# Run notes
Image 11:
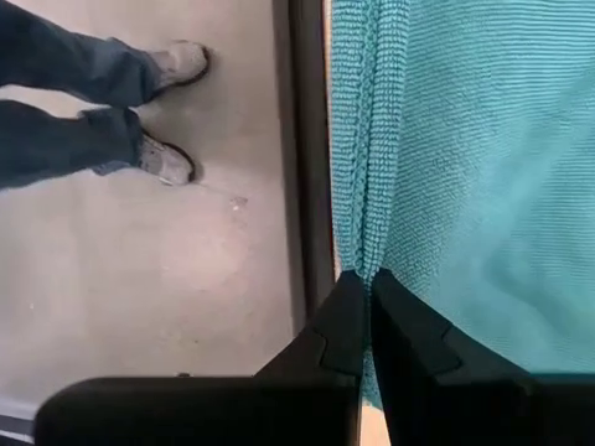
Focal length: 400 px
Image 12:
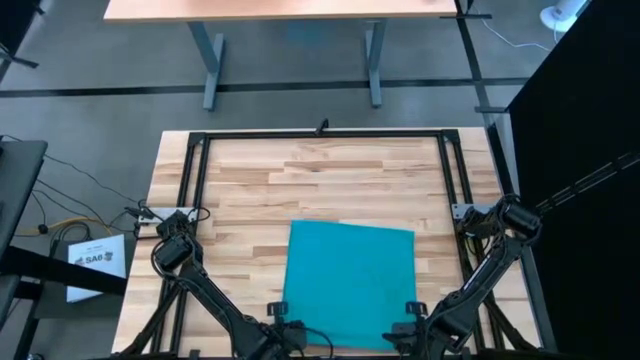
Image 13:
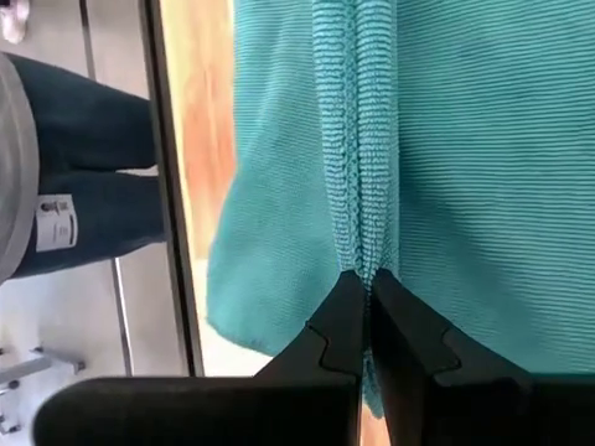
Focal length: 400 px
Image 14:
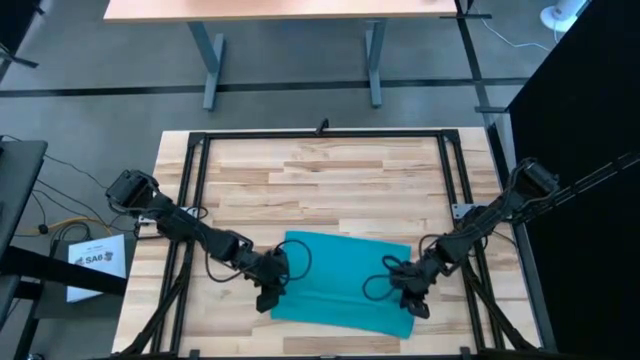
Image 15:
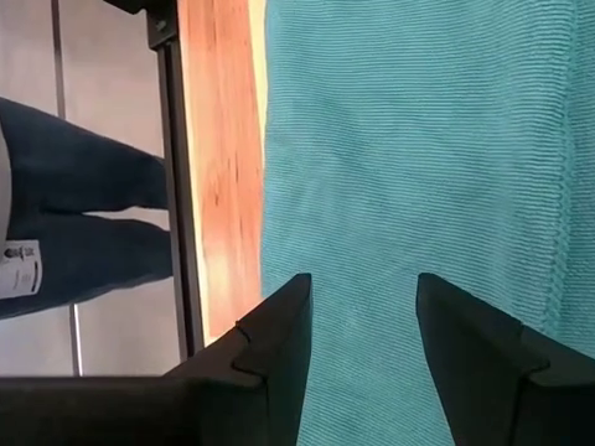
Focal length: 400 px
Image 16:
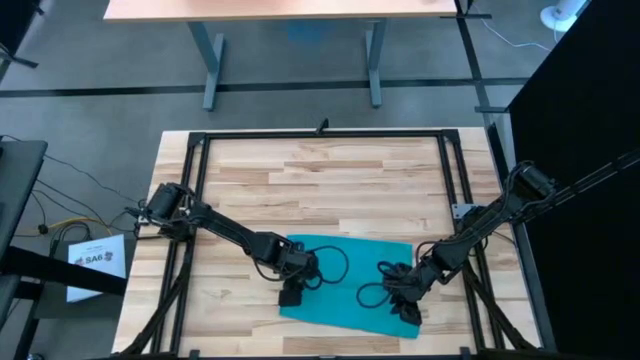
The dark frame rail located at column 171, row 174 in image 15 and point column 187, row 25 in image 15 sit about 82 millimeters from each other.
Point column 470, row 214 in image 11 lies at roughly 130 millimeters from the camera.
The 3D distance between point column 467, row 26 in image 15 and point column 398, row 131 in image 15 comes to 41 millimeters.
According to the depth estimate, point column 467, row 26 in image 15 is 129 millimeters from the camera.
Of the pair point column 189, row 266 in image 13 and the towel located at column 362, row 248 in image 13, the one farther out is point column 189, row 266 in image 13.
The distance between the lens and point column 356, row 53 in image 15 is 155 millimeters.
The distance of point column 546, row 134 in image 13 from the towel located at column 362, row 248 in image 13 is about 58 millimeters.
